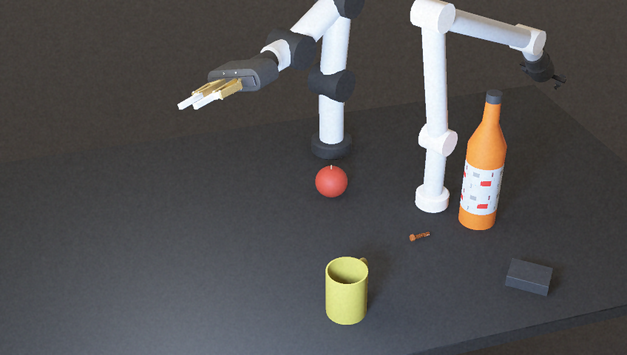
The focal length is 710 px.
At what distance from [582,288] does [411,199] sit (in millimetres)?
410

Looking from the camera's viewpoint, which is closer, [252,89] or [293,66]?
[252,89]

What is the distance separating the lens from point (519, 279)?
1.323m

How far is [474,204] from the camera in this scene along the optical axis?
57.13 inches

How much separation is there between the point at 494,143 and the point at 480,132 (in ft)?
0.112

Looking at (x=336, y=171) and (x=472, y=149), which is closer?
(x=472, y=149)

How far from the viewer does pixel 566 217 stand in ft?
4.966

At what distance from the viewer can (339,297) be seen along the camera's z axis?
1232mm

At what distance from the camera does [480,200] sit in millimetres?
1440

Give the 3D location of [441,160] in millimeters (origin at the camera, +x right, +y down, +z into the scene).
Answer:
(265, -35, 1474)

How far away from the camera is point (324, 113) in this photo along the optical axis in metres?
1.669

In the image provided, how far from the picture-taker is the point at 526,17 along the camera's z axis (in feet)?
13.669

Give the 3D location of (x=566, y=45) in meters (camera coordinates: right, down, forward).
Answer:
(1.363, -0.712, 3.828)

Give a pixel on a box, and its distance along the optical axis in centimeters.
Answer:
[529, 276], 132.7 centimeters

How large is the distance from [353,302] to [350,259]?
0.260ft

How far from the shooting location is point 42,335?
4.117 ft

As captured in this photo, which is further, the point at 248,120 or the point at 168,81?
the point at 168,81

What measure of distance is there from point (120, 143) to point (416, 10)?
2.058 metres
